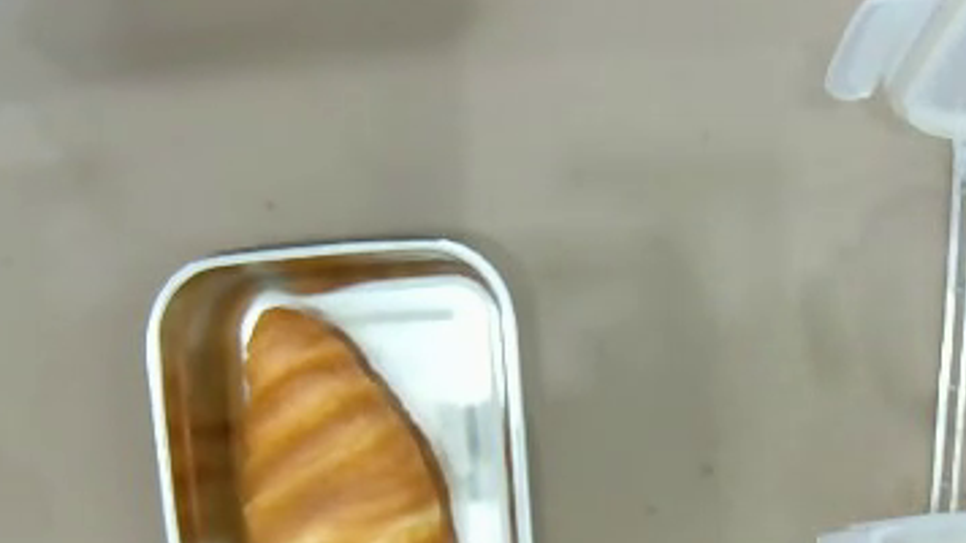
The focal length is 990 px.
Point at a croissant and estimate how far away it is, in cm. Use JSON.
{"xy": [343, 479], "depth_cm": 32.7}
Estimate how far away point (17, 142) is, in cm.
36.0
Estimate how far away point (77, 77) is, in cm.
35.7
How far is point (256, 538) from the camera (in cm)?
33.7
